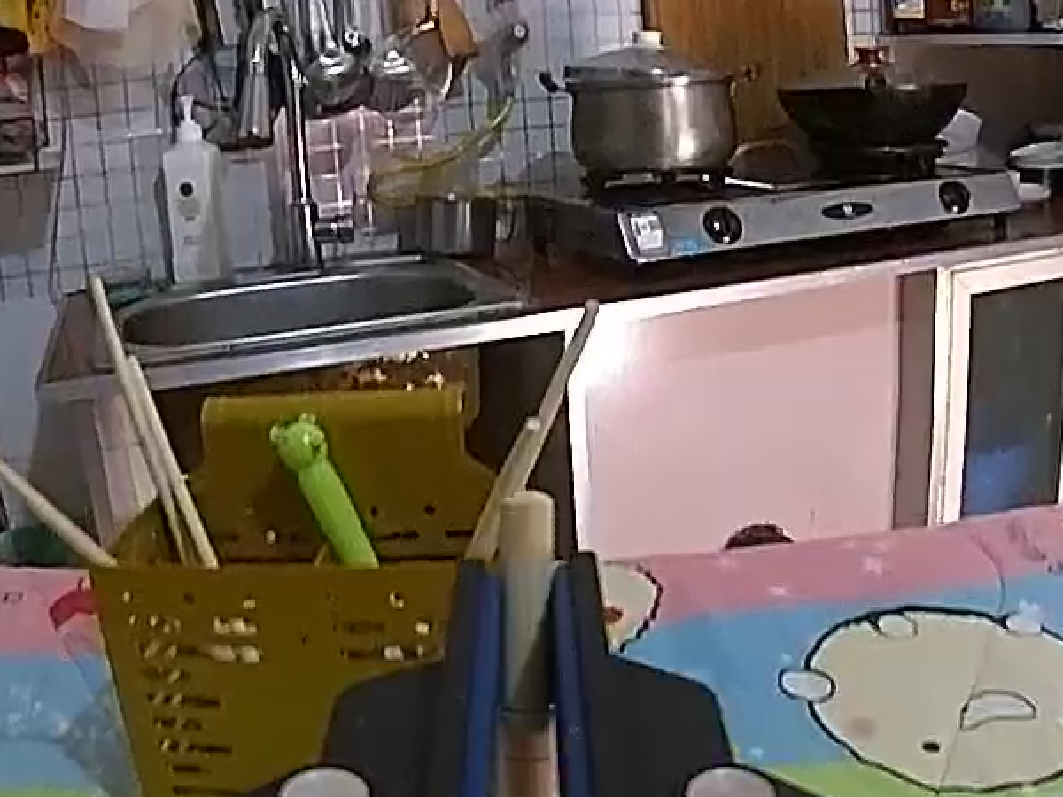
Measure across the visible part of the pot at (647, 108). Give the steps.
Physical span ≈ 22.9 cm
Edges: (571, 107), (732, 100)
Span in pixels = √((732 - 571)² + (107 - 100)²) = 161 px
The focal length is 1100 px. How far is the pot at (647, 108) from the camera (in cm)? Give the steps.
Distance = focal length × physical span / span in pixels = 1100 × 22.9 / 161 = 156.5 cm
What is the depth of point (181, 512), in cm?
41.5
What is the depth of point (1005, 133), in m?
2.149
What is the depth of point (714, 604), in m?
0.534
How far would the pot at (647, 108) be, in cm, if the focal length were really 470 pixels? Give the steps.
Distance = focal length × physical span / span in pixels = 470 × 22.9 / 161 = 66.9 cm
